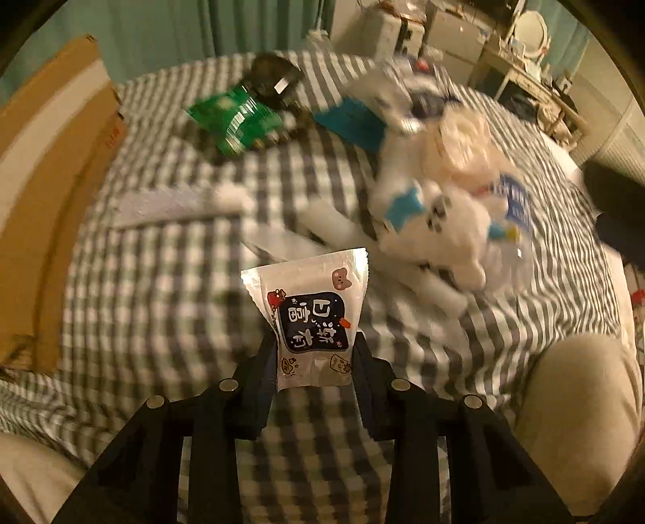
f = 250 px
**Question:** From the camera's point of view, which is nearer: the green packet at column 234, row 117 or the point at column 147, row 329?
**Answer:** the point at column 147, row 329

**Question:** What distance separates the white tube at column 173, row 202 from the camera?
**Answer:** 16.0 centimetres

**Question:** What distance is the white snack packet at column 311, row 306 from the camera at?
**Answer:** 10.9 centimetres

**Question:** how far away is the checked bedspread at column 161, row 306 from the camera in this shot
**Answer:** 13.2 centimetres

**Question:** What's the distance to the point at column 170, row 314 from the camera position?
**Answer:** 13.1 centimetres

